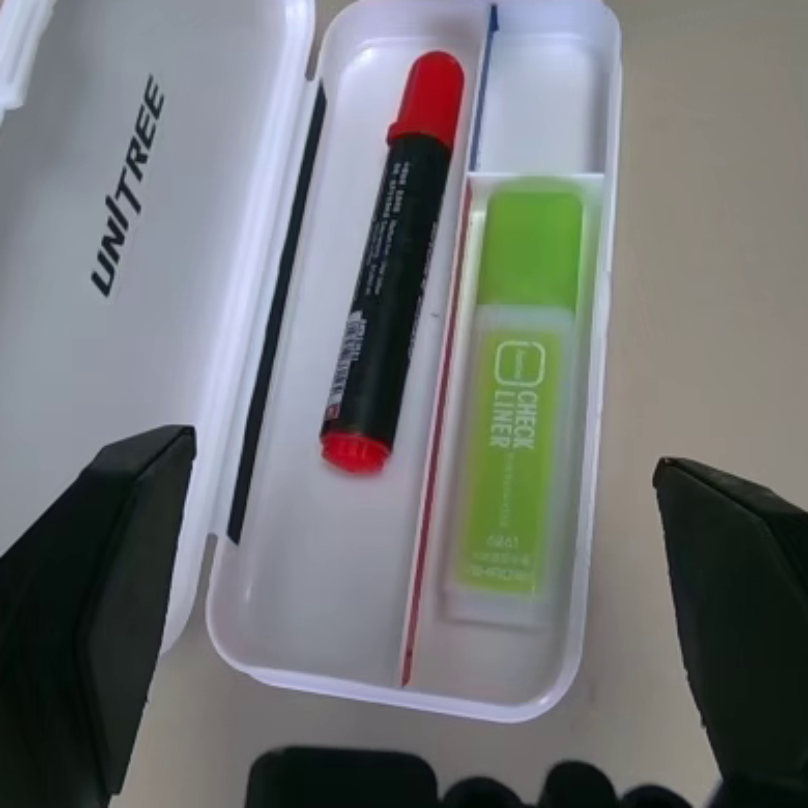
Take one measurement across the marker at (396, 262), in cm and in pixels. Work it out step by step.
Real span ≈ 1.7 cm
Edges: (362, 254), (425, 269)
Apparent span = √((425 - 362)² + (269 - 254)²) = 65 px
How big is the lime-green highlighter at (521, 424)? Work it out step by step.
Real span ≈ 11.2 cm
Edges: (501, 623), (545, 190)
Apparent span = √((545 - 501)² + (623 - 190)²) = 435 px
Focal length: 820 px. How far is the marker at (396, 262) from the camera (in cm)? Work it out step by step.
Distance = focal length × real span / apparent span = 820 × 1.7 / 65 = 21.4 cm
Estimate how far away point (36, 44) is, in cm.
14.5
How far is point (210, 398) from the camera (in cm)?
20.8
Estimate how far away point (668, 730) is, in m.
0.178
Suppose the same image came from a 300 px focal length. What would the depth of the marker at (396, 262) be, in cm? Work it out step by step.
Distance = focal length × real span / apparent span = 300 × 1.7 / 65 = 7.8 cm
